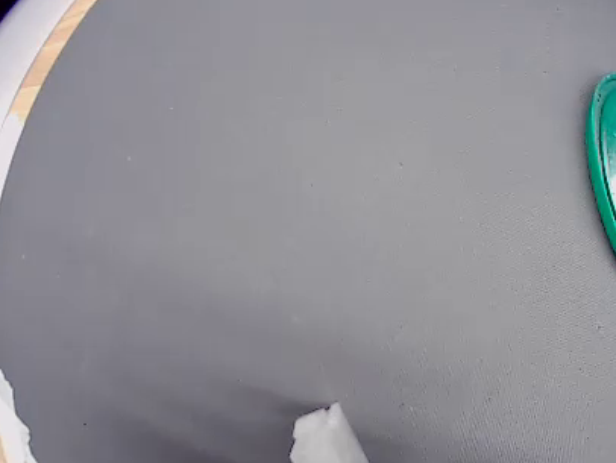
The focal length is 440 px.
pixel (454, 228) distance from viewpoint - 10 cm
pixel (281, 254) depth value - 11 cm
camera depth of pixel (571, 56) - 10 cm
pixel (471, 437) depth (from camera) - 10 cm
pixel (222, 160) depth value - 11 cm
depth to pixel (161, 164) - 12 cm
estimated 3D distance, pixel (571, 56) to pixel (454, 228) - 8 cm
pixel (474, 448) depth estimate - 10 cm
